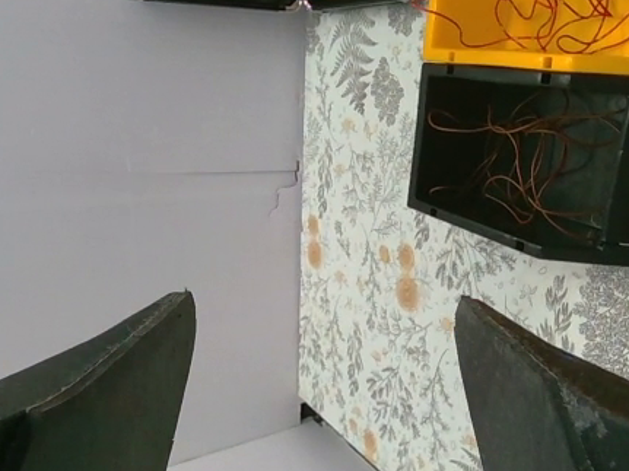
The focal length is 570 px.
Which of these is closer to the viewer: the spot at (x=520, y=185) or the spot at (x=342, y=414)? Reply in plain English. The spot at (x=520, y=185) and the spot at (x=342, y=414) differ in depth, and the closer of them is the spot at (x=520, y=185).
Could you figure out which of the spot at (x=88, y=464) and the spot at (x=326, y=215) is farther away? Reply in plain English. Measured from the camera, the farther of the spot at (x=88, y=464) and the spot at (x=326, y=215) is the spot at (x=326, y=215).
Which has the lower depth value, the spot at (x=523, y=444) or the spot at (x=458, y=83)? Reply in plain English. For the spot at (x=523, y=444) versus the spot at (x=458, y=83), closer to the camera is the spot at (x=523, y=444).
